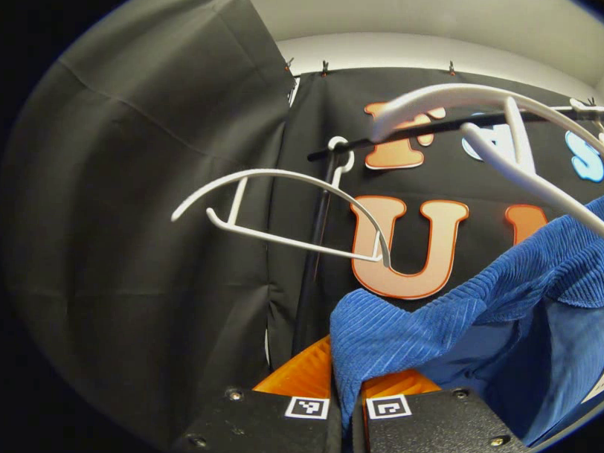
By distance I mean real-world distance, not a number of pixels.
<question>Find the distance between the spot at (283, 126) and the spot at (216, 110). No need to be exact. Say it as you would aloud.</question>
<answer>fifteen inches</answer>
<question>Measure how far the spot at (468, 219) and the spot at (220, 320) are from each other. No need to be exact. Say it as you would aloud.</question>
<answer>twenty-nine inches</answer>
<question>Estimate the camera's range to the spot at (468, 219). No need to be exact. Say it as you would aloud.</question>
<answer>twenty inches</answer>
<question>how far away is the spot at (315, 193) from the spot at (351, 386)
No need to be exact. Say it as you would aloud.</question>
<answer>twenty-seven inches</answer>
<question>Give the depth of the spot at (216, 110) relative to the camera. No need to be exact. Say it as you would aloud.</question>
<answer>twenty-one inches</answer>
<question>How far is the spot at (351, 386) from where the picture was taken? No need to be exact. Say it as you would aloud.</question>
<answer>three inches</answer>
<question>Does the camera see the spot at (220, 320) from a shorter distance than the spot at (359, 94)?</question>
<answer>yes</answer>
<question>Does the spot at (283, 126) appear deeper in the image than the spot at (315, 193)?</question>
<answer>yes</answer>
